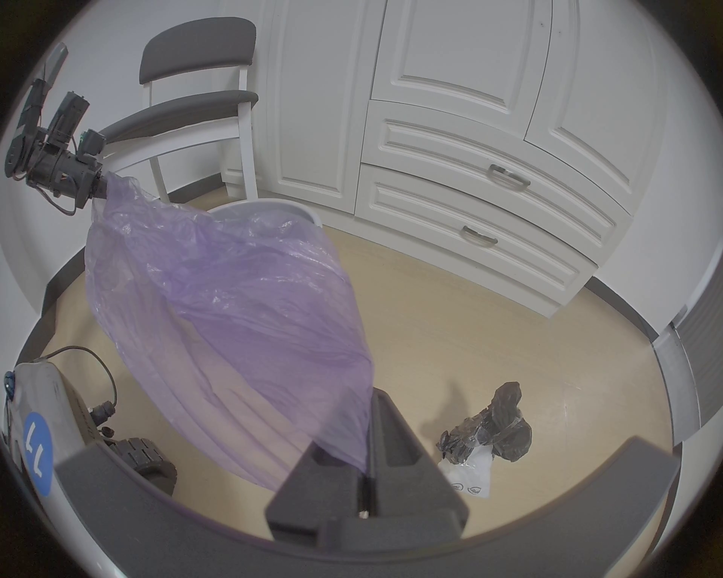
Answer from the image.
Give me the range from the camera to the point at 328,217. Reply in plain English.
709 mm or so.
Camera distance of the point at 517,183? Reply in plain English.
Roughly 364 mm from the viewpoint.
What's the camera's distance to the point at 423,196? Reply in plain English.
Its depth is about 509 mm.
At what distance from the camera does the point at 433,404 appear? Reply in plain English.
I'd say 328 mm.
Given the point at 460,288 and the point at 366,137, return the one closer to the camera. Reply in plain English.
I'd say the point at 366,137.
